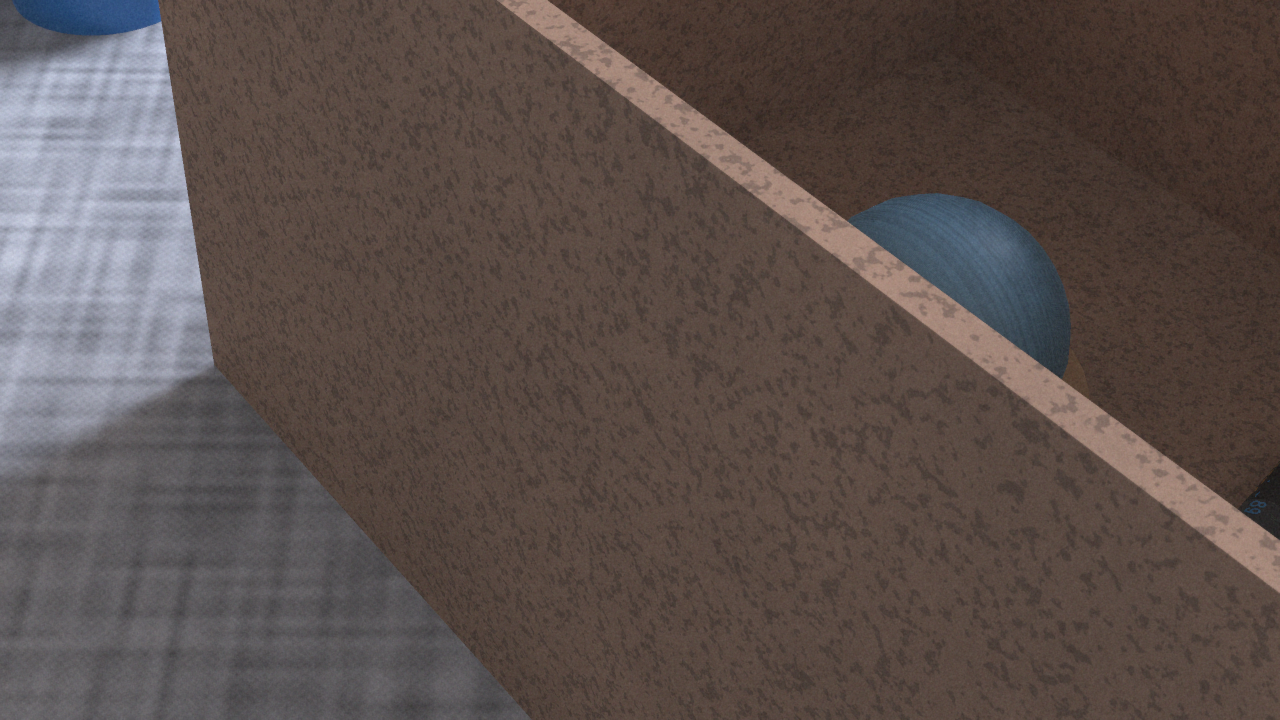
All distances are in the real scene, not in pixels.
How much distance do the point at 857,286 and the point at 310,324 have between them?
195 mm

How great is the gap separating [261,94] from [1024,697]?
0.208 meters

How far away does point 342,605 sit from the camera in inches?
16.72

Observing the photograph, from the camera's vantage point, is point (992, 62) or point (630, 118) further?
point (992, 62)

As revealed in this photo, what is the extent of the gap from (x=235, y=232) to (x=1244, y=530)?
0.273 meters

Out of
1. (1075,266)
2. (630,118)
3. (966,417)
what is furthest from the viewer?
(1075,266)

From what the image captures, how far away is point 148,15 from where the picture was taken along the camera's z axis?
0.596 meters

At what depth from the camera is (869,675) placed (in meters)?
0.285

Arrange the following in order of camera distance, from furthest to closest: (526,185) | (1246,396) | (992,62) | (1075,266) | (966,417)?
(992,62), (1075,266), (1246,396), (526,185), (966,417)

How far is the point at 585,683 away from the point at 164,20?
170 millimetres

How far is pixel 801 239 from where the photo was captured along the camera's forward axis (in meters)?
0.255

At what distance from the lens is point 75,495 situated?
17.60 inches

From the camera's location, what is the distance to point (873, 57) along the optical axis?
574mm

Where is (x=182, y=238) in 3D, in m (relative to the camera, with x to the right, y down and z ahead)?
(-0.125, -0.033, 0.520)

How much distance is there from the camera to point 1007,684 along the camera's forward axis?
0.257 m

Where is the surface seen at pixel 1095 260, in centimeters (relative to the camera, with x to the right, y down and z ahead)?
(12.4, -2.7, 52.2)

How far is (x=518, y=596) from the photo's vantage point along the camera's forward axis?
15.04 inches

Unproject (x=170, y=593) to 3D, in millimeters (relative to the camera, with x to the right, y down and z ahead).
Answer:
(-105, 52, 426)

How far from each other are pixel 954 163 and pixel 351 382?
21.9cm

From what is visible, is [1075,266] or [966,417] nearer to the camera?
[966,417]

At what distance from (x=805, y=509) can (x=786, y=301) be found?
0.035 m

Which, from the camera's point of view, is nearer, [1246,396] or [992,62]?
[1246,396]

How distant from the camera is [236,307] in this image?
0.451 m
